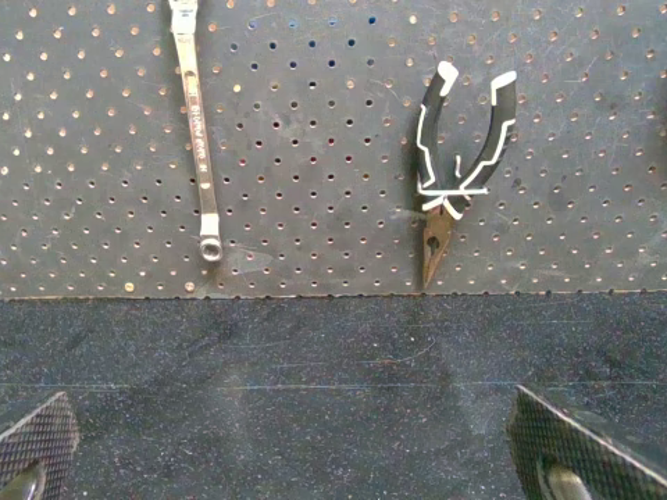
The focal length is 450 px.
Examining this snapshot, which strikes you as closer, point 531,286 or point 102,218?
point 102,218

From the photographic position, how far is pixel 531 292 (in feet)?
1.290

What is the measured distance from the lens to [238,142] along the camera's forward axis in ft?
1.042

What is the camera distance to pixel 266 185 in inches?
13.13

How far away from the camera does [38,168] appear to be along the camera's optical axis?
1.027 feet

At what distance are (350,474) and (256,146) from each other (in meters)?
0.219

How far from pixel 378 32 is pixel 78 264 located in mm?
290

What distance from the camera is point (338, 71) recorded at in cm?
30.3

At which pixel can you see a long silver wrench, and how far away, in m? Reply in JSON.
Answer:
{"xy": [196, 125], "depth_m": 0.297}

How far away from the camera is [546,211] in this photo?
0.362 m

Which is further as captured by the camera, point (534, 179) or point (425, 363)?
point (534, 179)

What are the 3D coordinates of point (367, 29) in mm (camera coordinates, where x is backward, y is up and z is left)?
(-293, 142, -21)

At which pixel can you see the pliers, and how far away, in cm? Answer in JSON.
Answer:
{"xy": [435, 242], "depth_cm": 35.9}

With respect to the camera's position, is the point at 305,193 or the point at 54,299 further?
the point at 54,299

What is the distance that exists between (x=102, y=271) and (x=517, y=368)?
0.324m

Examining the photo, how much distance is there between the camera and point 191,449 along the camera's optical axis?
25.1 cm

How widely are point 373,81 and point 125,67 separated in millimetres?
167

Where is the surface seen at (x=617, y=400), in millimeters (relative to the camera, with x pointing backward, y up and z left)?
(-299, -93, -174)

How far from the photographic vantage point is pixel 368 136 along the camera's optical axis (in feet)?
1.063
